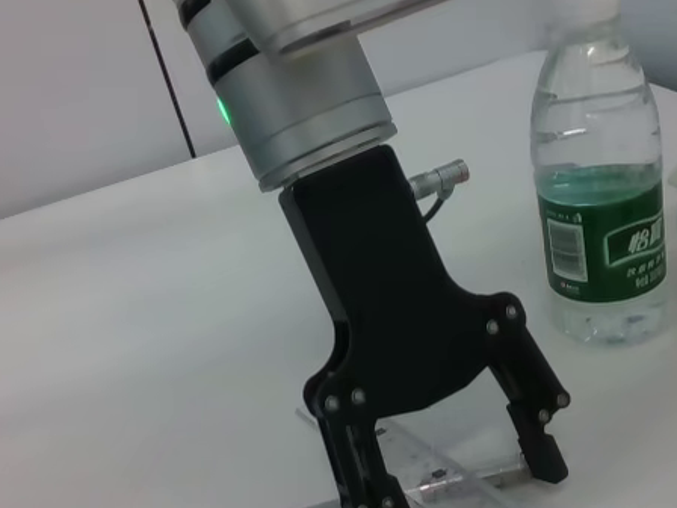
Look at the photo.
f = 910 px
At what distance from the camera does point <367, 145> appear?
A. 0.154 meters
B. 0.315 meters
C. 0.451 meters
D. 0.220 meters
B. 0.315 meters
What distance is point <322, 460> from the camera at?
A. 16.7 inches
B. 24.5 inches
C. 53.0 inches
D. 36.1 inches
A. 16.7 inches
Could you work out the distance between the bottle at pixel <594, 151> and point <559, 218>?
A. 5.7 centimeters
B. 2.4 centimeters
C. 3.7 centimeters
C. 3.7 centimeters
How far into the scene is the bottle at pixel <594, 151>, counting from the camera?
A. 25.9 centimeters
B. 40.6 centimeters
B. 40.6 centimeters
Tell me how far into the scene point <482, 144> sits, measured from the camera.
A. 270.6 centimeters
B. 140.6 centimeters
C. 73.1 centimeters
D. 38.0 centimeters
C. 73.1 centimeters
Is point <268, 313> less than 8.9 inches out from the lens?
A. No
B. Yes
A. No
